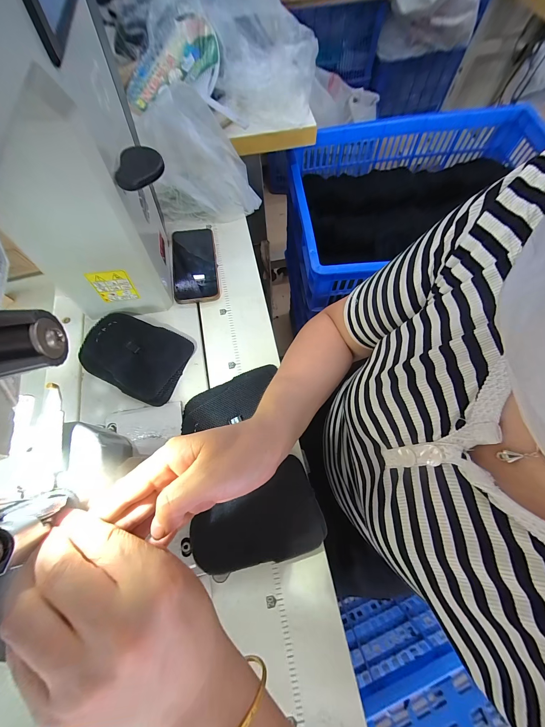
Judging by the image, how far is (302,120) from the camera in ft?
1.85

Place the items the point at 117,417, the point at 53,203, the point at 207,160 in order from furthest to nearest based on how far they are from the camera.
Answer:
1. the point at 207,160
2. the point at 117,417
3. the point at 53,203

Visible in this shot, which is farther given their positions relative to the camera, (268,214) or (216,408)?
(268,214)

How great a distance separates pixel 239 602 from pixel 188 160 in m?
0.66

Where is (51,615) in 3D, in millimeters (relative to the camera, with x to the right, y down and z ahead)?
(-103, 117, 120)

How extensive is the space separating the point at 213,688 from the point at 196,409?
26.0cm

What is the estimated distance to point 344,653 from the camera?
28.2 centimetres

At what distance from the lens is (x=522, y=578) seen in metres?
0.14

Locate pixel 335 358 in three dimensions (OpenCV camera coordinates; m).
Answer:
(0.075, -0.006, 0.306)

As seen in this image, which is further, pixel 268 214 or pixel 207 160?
pixel 268 214

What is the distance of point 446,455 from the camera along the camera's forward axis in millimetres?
185

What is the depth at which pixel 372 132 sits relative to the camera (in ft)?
2.30

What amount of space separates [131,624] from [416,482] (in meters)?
0.20

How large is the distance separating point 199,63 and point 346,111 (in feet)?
3.81

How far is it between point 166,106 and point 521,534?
58.4 centimetres

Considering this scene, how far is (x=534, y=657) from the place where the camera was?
0.460ft

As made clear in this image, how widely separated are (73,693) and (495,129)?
1209mm

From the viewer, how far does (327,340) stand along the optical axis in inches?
12.55

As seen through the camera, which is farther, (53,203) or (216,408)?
(216,408)

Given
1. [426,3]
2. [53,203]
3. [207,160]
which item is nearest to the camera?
[53,203]

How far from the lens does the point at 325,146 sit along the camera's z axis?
0.71 m

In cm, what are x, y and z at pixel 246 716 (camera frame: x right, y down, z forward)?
(-1.5, 20.1, 14.7)

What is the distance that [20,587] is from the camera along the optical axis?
0.13m
